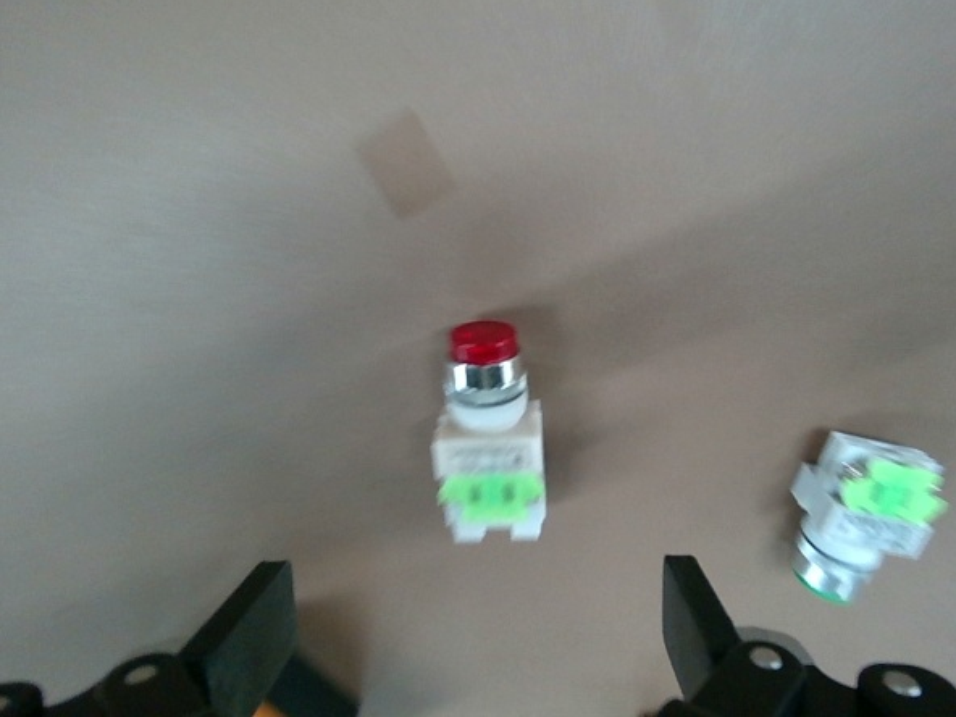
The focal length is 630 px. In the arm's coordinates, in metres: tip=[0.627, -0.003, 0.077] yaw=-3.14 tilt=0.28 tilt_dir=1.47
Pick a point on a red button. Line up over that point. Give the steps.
Red button: at (478, 341)
Where the gripper would land: (496, 458)
Offset right in the picture ≈ -0.005 m
Offset up in the picture ≈ 0.040 m
Picture right, in the arm's axes = (cos(yaw), sin(yaw)) = (cos(-3.14), sin(-3.14)) = (-1.000, -0.002)
Picture up, in the arm's axes = (-sin(yaw), cos(yaw)) = (0.002, -1.000)
Move = offset right × picture right + offset up × picture up = -0.005 × (-1.000, -0.002) + 0.040 × (0.002, -1.000) = (0.005, -0.040) m
New position = tip + move = (0.627, -0.003) + (0.005, -0.040) = (0.632, -0.043) m
Distance to move = √(0.005² + (-0.040)²) = 0.040 m
Lined up before moving (within 0.02 m)? 0.040 ≥ 0.02, so no
